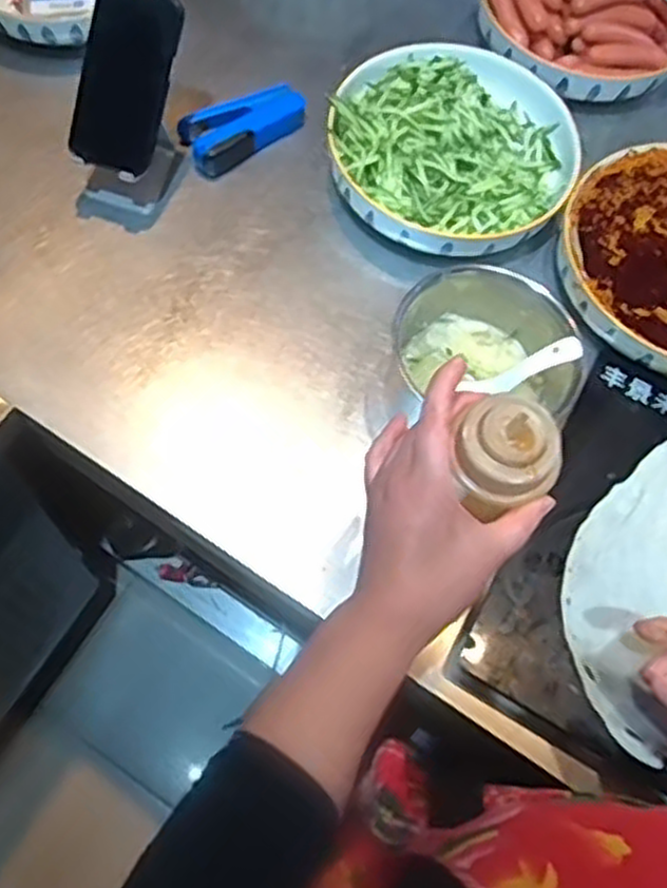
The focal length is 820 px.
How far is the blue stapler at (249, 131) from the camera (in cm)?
80.0
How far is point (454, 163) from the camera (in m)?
0.72
